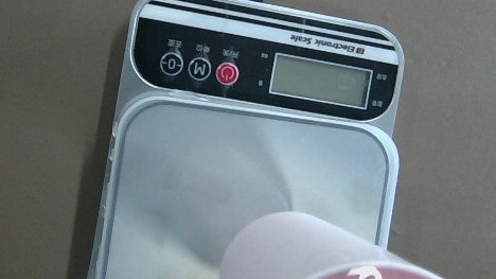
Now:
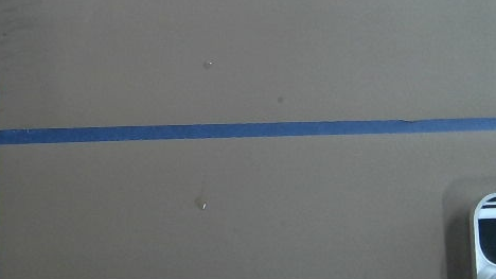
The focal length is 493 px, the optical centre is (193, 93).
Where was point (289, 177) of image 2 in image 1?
out of view
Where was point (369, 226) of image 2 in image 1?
out of view
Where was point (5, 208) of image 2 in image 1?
out of view
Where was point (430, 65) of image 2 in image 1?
out of view
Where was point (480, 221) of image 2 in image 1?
[142, 20]
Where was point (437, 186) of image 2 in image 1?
out of view
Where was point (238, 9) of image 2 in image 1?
out of view
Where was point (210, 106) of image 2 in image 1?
out of view
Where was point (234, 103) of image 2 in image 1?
out of view
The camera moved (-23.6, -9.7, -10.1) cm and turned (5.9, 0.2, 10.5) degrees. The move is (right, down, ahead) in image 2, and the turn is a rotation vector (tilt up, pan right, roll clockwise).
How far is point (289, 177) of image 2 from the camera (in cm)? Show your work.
In image 1: out of view, so can't triangulate
Estimated depth ~ 35.8 cm
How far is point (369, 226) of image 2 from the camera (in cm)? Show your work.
In image 1: out of view, so can't triangulate
Estimated depth ~ 36.2 cm
